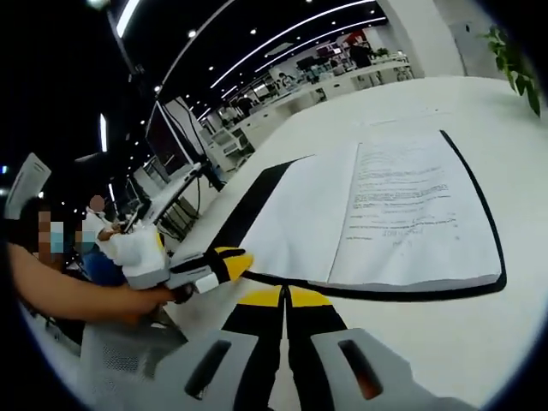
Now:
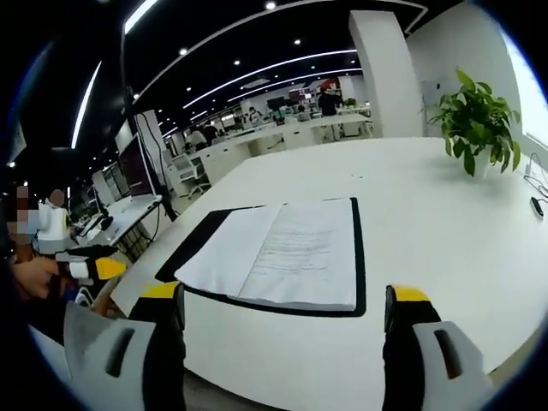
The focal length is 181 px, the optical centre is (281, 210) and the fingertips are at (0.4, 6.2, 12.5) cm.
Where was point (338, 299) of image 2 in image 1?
[487, 267]
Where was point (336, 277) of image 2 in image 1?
[470, 232]
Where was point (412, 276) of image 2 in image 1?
out of view
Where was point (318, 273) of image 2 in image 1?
[445, 228]
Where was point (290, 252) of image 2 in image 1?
[394, 200]
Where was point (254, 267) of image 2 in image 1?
[347, 230]
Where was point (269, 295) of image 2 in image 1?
[382, 274]
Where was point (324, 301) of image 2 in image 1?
[468, 274]
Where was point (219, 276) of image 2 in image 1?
[292, 250]
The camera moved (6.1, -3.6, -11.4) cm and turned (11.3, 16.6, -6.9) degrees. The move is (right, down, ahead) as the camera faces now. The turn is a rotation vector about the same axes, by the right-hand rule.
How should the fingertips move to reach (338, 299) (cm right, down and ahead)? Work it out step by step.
Same point in image 1: (487, 267)
Lens distortion: too large to triangulate
Depth by eye: about 21.8 cm
Right of the camera: about 7.9 cm
Down from the camera: about 12.2 cm
Offset = (right, down, depth) - fingertips = (7.9, 12.2, 21.8) - (0.4, 6.2, 12.5) = (7.5, 6.0, 9.3) cm
Between the fingers? no
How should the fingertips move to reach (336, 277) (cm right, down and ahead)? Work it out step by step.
Same point in image 1: (470, 232)
Lens distortion: too large to triangulate
Depth by eye: about 25.1 cm
Right of the camera: about 8.3 cm
Down from the camera: about 10.2 cm
Offset = (right, down, depth) - fingertips = (8.3, 10.2, 25.1) - (0.4, 6.2, 12.5) = (7.9, 4.0, 12.6) cm
Between the fingers? no
